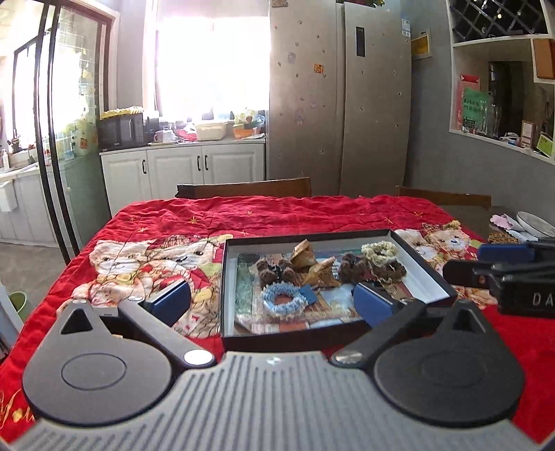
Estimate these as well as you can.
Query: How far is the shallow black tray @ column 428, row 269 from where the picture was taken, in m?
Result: Approximately 0.359 m.
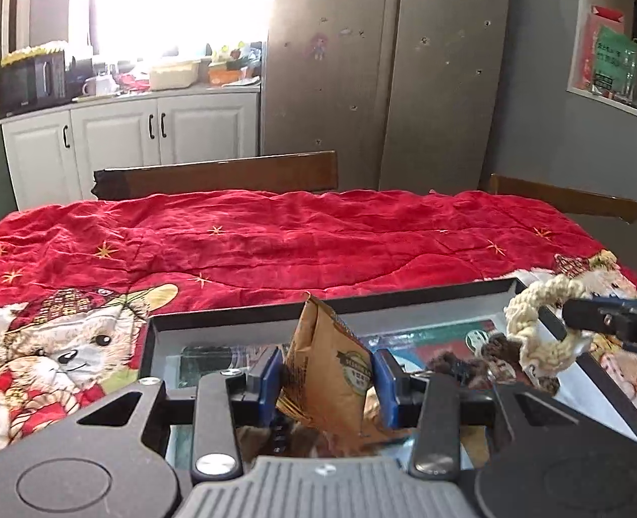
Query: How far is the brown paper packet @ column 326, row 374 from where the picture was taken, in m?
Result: Approximately 0.134 m.
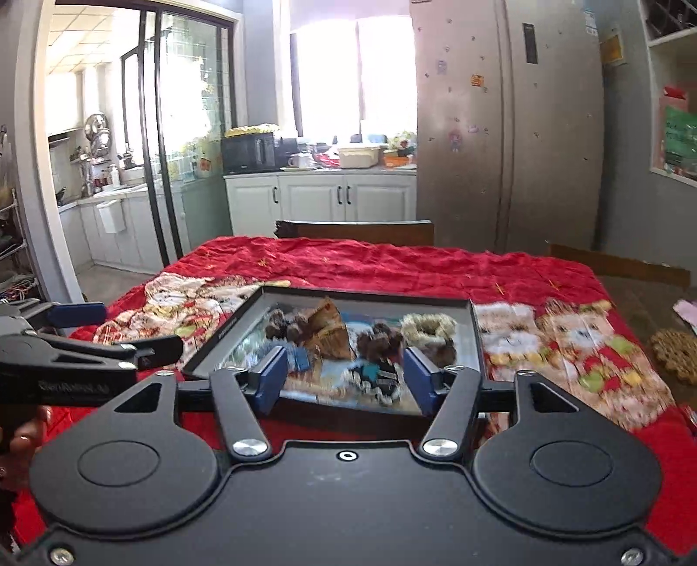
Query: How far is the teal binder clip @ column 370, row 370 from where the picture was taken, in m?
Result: Approximately 0.332 m.
